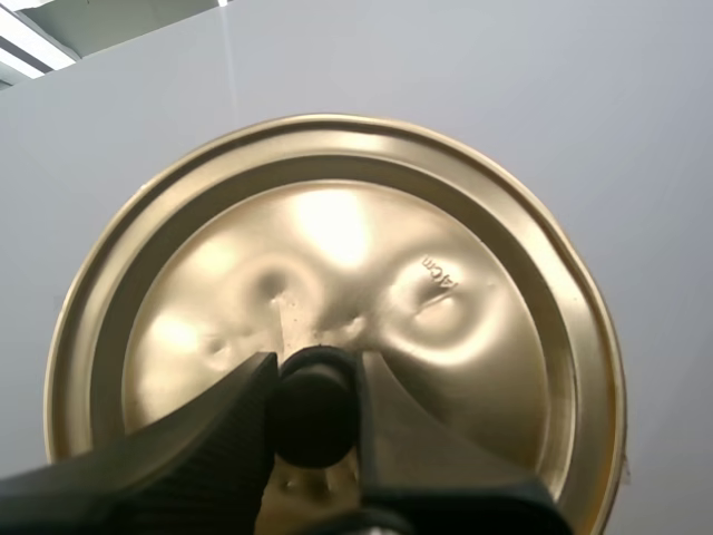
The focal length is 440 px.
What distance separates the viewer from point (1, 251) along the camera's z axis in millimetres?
319

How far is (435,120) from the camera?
0.958 ft

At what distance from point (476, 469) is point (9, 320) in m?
0.37

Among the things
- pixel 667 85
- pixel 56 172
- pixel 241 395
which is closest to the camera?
pixel 241 395

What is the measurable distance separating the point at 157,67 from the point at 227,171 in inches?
9.25

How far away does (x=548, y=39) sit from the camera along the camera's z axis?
0.967 feet

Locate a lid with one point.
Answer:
(335,223)

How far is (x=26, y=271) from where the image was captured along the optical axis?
0.31 metres

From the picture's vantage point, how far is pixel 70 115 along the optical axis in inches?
12.95

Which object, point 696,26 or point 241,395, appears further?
point 696,26

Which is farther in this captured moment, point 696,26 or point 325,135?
point 696,26

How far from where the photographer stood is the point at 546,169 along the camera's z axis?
0.28 metres

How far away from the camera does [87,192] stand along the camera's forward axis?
0.32 meters

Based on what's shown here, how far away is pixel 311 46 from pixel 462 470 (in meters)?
0.32

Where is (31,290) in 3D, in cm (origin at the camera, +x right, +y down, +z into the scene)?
(-24.1, 1.8, 31.1)

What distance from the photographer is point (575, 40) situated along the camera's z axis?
11.50 inches

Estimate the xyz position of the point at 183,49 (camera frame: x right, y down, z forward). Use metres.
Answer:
(-0.138, -0.165, 0.327)

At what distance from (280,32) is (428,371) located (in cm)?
28.6
